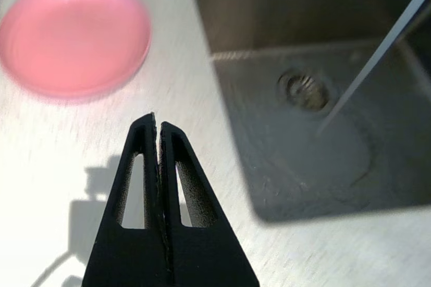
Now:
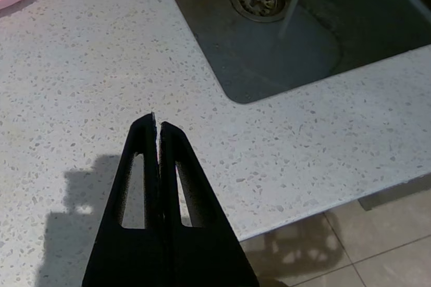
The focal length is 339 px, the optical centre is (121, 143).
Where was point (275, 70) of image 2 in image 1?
[306, 165]
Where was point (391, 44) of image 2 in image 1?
[421, 164]
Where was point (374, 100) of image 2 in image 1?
[377, 246]
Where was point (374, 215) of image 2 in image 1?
out of view
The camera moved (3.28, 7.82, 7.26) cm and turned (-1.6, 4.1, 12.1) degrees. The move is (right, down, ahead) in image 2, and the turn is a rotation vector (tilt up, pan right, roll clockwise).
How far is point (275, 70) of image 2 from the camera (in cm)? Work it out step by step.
In image 1: (306, 165)
Lens distortion: small
Without the rotation = (306, 165) rotated by (1.6, -4.1, -12.1) degrees = (275, 120)
Disparity in y = 120 - 70 = 50 px
Pixels from centre = 120 - 143 = -23 px
Depth = (focal length × move down - pixels from centre × move ahead) / disparity = (339 × 7.82 - (-23) × 7.26) / 50 = (2650.98 - (-166.98)) / 50 = 2817.96 / 50 = 56.4 cm
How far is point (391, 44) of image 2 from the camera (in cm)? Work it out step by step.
In image 1: (421, 164)
Lens distortion: small
Without the rotation = (421, 164) rotated by (1.6, -4.1, -12.1) degrees = (378, 96)
Disparity in y = 96 - 44 = 52 px
Pixels from centre = 96 - 143 = -47 px
Depth = (focal length × move down - pixels from centre × move ahead) / disparity = (339 × 7.82 - (-47) × 7.26) / 52 = (2650.98 - (-341.22)) / 52 = 2992.2 / 52 = 57.5 cm
